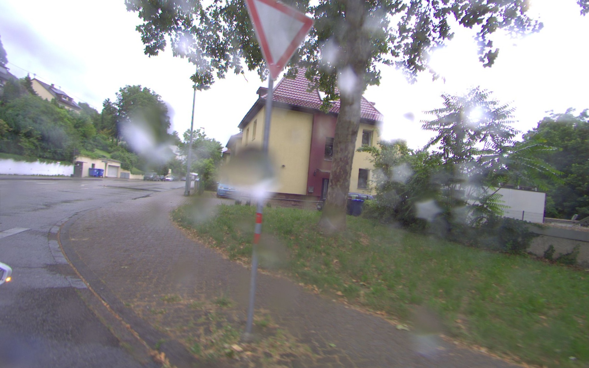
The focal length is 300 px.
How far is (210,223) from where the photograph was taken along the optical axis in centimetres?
808

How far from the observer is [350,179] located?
298 inches

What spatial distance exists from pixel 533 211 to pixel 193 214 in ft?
75.1

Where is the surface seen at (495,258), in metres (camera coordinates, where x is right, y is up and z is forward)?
(4.85, -1.55, 7.34)

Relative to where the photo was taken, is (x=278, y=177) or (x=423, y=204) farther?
(x=278, y=177)

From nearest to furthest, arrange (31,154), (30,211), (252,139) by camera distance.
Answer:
1. (30,211)
2. (252,139)
3. (31,154)

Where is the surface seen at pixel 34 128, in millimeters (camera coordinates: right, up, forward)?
(-25678, 5994, 29775)

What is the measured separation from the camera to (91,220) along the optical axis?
7.89 metres

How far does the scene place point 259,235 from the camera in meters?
6.93

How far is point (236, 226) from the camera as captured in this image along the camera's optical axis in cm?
764

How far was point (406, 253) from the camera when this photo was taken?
22.6 ft

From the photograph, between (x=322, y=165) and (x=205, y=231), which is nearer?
(x=205, y=231)

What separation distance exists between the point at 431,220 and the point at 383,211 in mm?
3973

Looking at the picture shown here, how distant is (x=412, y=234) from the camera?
33.2ft

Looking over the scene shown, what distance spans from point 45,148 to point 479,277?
130ft

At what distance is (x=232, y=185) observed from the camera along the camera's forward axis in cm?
2178

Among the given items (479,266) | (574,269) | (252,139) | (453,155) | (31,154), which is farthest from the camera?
(31,154)

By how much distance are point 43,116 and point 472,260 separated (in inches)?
1813

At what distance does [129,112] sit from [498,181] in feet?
269

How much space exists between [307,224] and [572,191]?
34.4 meters

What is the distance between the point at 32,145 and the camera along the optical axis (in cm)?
2844

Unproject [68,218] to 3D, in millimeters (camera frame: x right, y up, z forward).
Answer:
(-5976, -653, 7947)

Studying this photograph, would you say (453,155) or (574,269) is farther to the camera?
(453,155)
